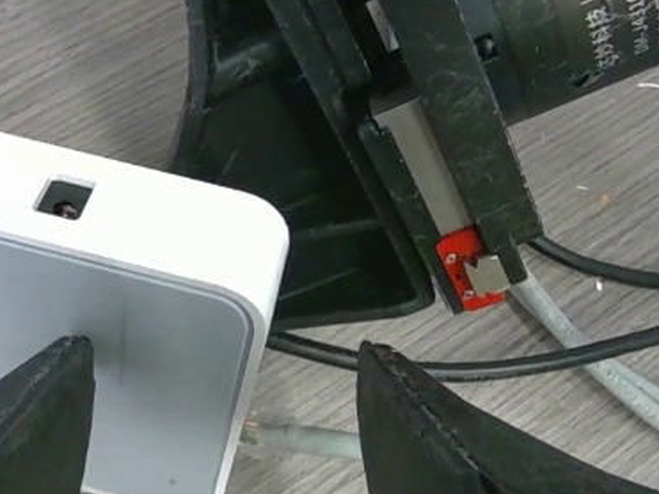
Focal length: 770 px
Tell me the distance between the camera and point column 297, row 251. Reply in plain English. Answer: 17 centimeters or so.
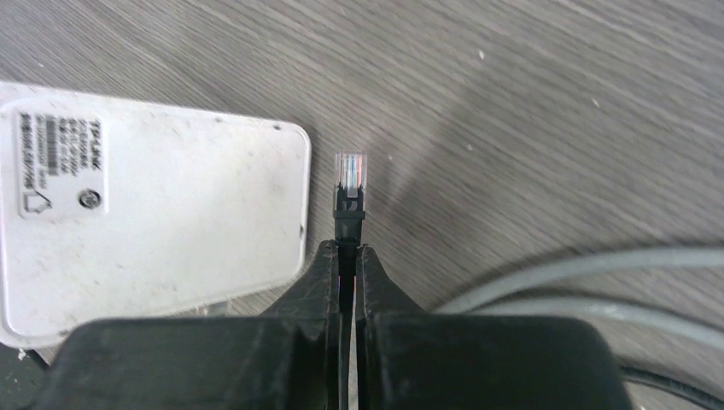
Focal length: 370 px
Tell me the distance between the camera and point column 51, row 131. Reply in plain English. Answer: 9 centimeters or so.
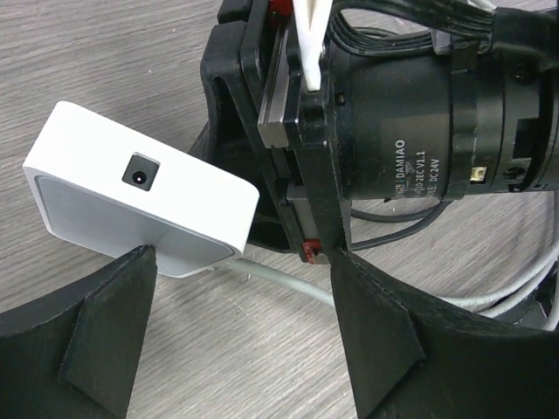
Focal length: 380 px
Tell me the distance between the camera and point column 163, row 347. Reply in plain English. Answer: 20 centimeters or so.
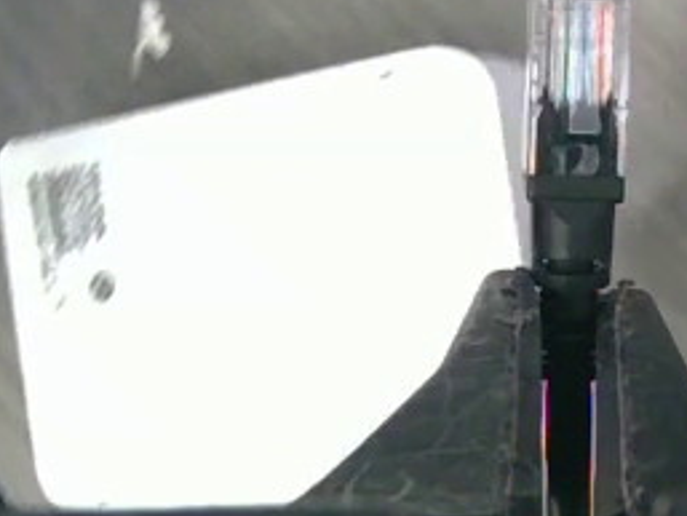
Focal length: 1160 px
Tell me the distance between the camera and point column 602, row 260. Reply in plain English. Answer: 13 centimeters or so.
